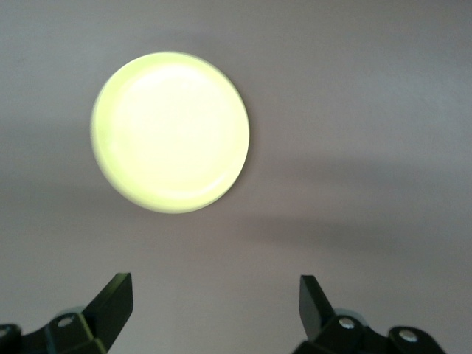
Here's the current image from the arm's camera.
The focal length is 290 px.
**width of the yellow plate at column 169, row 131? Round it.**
19 cm.

